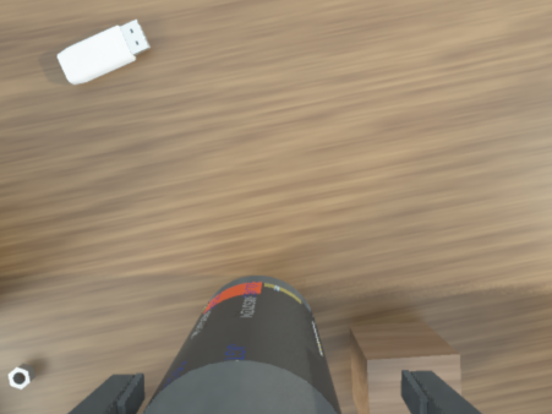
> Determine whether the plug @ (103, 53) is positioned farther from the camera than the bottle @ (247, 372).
yes
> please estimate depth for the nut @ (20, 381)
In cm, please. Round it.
approx. 20 cm
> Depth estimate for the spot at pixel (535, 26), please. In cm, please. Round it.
approx. 19 cm
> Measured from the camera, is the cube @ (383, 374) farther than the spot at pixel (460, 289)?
no
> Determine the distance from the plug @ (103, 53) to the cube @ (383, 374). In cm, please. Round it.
approx. 19 cm
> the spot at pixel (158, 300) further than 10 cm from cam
yes
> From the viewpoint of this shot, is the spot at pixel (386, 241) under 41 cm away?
yes
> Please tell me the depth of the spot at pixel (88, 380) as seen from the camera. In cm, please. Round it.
approx. 20 cm
